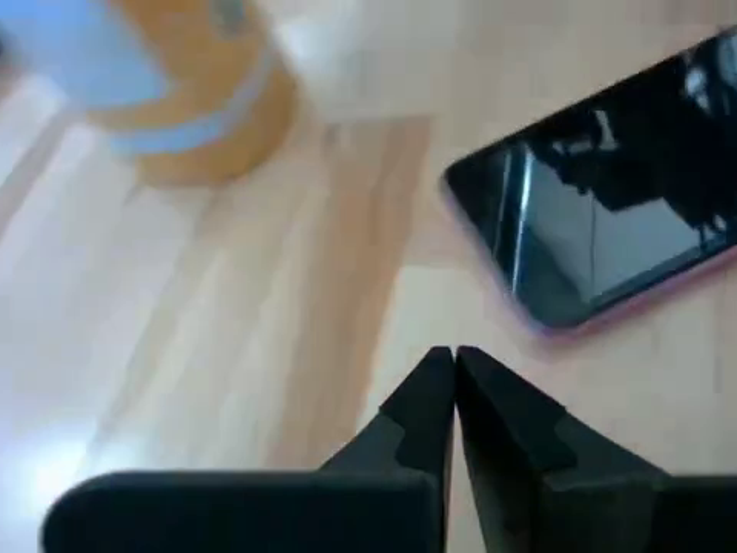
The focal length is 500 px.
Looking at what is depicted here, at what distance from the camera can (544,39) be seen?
0.208 m

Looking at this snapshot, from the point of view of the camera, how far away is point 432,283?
163 millimetres

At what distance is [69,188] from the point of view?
26.3cm

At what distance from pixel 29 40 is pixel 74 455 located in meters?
0.136

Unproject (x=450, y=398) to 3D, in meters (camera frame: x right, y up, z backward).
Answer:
(0.013, -0.020, -0.078)

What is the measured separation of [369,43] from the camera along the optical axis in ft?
0.807

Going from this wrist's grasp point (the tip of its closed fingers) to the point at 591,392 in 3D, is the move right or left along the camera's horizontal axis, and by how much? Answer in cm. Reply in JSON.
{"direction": "right", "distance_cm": 4.1}

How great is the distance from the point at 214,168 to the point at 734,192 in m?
0.192

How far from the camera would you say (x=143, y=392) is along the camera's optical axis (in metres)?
0.180

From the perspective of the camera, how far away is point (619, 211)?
15.1 centimetres

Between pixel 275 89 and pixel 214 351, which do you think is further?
pixel 275 89

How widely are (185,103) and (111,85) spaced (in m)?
0.024

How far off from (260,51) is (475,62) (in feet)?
0.297

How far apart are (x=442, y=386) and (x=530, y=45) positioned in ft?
0.595

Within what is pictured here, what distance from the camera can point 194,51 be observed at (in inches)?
7.17

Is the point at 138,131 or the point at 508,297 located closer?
the point at 508,297

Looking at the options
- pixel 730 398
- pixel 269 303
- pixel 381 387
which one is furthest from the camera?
pixel 269 303

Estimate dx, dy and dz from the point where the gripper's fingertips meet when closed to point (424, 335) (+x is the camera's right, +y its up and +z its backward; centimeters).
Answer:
(-0.2, 0.2, -4.6)

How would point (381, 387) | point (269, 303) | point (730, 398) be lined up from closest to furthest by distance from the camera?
point (730, 398), point (381, 387), point (269, 303)

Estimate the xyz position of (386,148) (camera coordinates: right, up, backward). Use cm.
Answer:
(0.8, 5.2, -20.4)

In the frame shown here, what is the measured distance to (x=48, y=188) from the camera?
269mm

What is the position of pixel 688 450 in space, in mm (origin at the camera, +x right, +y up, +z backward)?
(79, -43, -115)

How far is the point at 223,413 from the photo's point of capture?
0.539ft

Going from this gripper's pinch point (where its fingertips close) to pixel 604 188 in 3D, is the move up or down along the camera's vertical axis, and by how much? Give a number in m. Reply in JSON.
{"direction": "up", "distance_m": 0.049}

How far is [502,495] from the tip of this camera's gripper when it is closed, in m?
0.039

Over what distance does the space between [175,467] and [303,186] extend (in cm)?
11.3

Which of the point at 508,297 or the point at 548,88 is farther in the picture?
the point at 548,88
